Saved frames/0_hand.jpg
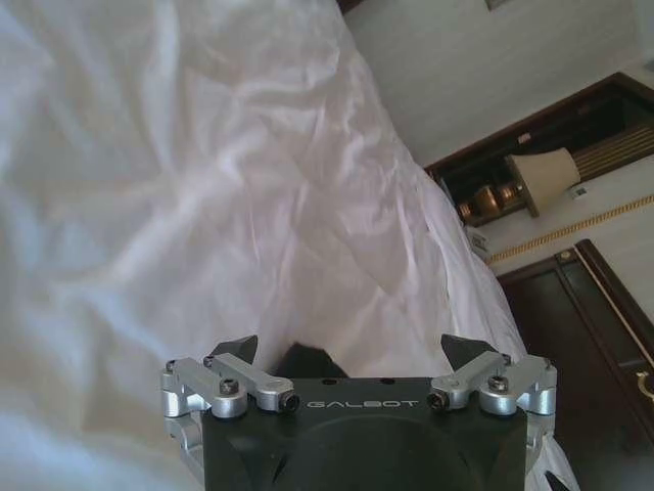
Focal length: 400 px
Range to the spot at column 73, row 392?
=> 18.8 cm
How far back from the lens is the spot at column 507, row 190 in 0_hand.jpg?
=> 253.4 cm
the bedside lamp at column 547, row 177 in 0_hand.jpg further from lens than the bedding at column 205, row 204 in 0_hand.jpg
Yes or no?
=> yes
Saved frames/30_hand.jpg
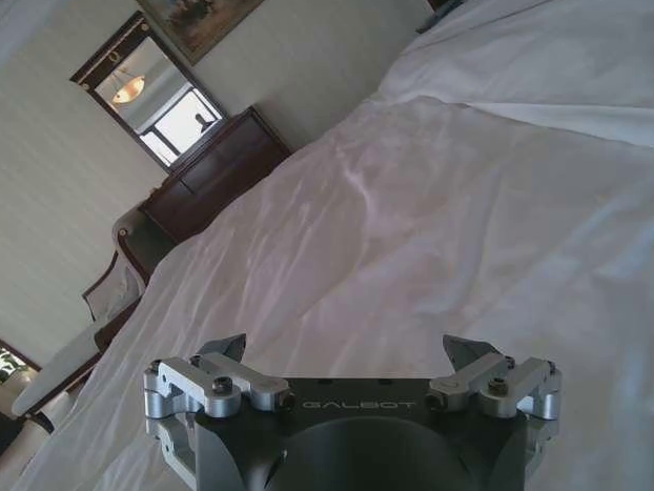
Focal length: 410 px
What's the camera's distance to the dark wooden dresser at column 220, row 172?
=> 298.3 cm
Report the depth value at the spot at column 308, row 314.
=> 52.1 cm
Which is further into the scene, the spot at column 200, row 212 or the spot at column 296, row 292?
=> the spot at column 200, row 212
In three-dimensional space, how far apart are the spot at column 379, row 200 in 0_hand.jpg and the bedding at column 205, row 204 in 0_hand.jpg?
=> 51.7 cm
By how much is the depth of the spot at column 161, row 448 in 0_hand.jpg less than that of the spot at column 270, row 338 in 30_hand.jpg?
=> 33.4 cm
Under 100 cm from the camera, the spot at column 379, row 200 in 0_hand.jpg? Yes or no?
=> yes
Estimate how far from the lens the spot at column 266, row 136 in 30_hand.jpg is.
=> 293.5 cm
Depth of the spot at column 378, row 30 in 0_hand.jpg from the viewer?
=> 309.5 cm
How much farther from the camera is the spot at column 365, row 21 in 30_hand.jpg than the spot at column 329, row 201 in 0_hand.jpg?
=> 258.3 cm
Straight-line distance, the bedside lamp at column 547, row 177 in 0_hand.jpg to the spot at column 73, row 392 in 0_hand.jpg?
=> 260.8 cm
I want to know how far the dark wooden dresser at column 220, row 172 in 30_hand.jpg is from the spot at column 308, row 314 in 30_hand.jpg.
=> 264.8 cm
